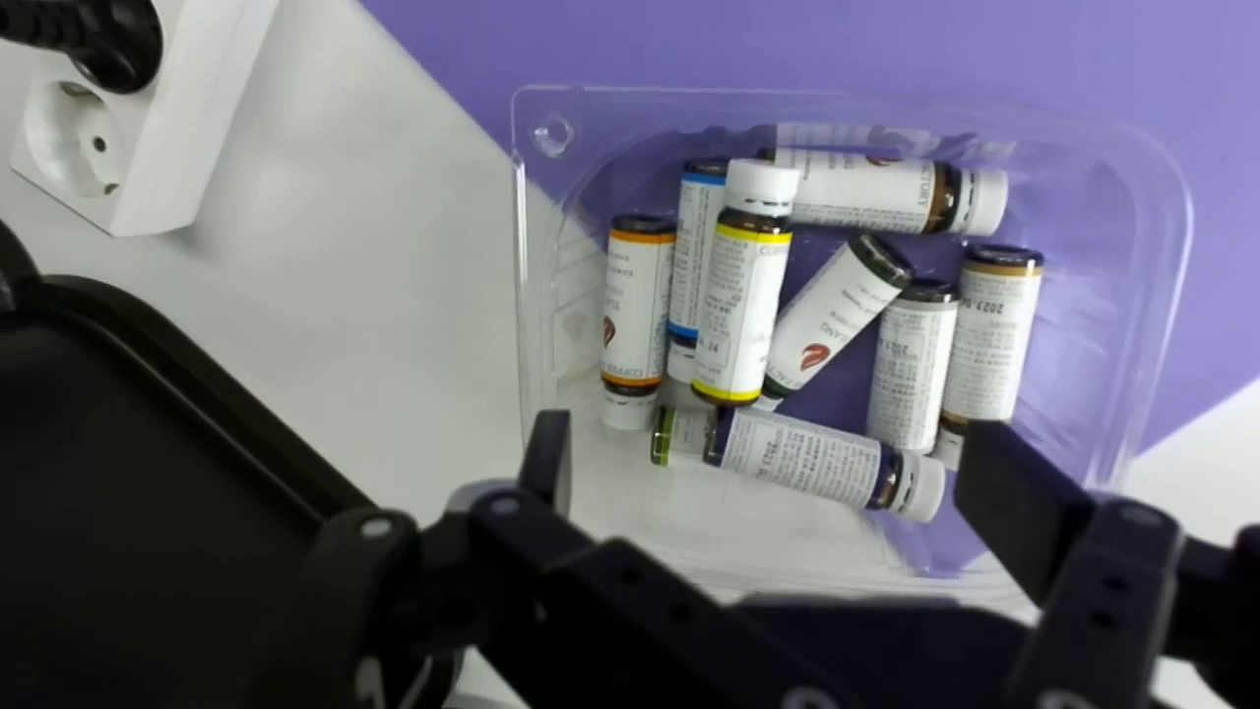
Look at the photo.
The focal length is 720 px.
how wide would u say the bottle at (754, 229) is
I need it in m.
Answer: The real-world width of the bottle at (754, 229) is close to 0.023 metres.
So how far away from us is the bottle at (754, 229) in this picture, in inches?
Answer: In this image, the depth of the bottle at (754, 229) is roughly 8.2 inches.
